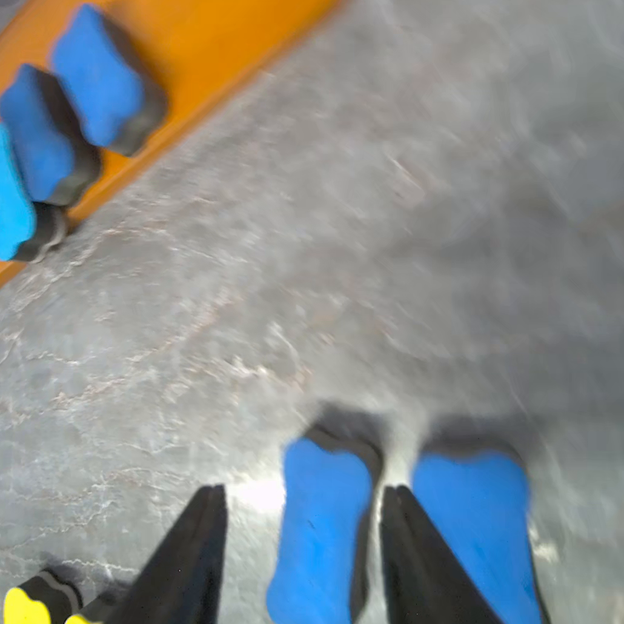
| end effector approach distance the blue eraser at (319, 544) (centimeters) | 3.6 |
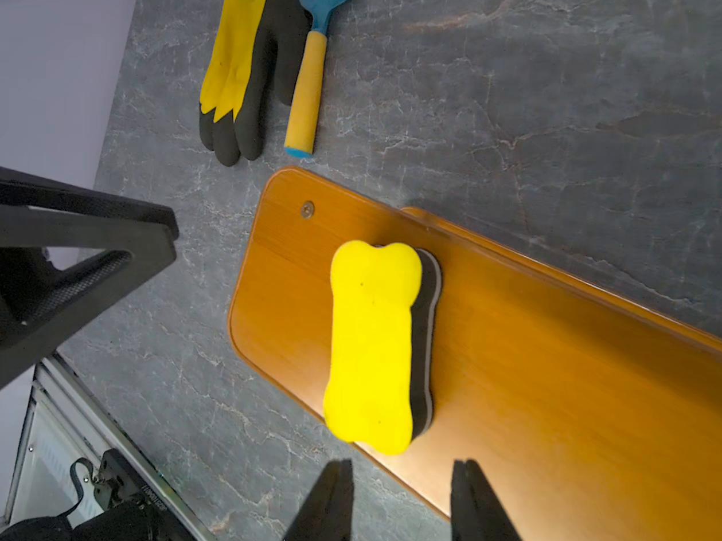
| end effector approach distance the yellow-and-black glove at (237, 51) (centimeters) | 35.8 |
